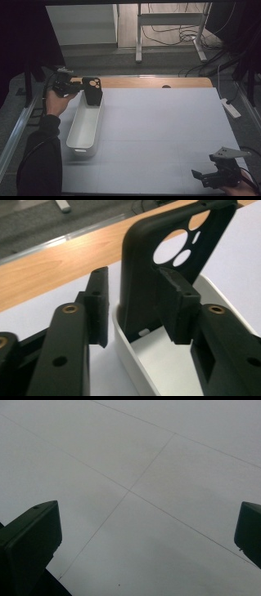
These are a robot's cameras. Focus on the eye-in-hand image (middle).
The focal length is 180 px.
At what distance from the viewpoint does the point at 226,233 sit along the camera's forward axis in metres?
0.341

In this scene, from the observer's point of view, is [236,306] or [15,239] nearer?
[236,306]

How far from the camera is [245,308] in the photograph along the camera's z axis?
0.876 ft

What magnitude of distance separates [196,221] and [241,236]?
0.091 m

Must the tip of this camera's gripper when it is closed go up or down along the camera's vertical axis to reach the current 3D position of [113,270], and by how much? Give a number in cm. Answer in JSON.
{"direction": "up", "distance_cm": 3.8}

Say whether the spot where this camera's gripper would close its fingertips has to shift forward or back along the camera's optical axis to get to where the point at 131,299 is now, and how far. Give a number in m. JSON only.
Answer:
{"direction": "forward", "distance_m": 0.023}

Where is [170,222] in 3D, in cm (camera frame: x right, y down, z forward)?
(2.2, -4.2, 9.9)

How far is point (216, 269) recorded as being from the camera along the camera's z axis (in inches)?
11.66

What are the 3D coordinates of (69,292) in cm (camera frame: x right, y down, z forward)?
(-8.7, -0.8, 24.8)

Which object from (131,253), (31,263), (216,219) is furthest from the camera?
(31,263)

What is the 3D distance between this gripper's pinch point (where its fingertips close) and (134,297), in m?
0.020

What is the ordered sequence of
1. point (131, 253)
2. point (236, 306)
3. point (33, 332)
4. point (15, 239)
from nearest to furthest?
point (131, 253) < point (33, 332) < point (236, 306) < point (15, 239)

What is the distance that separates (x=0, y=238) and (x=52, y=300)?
4.000ft

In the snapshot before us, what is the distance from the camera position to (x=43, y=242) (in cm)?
113.4

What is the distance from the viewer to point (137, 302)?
139 millimetres

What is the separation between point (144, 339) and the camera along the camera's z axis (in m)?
0.225

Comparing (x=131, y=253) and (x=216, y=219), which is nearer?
(x=131, y=253)

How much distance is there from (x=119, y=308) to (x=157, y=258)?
0.587 feet

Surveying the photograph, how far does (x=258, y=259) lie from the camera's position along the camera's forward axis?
0.318 m

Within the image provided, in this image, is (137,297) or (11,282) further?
(11,282)

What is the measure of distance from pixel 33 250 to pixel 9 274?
959mm

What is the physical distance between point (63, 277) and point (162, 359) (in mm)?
197

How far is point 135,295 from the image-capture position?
0.126 m

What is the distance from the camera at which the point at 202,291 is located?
0.174 m

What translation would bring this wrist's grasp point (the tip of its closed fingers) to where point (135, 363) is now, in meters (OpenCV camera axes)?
(0.005, 0.053, 0.022)

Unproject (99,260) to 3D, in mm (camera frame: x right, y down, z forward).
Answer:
(-55, -65, 309)
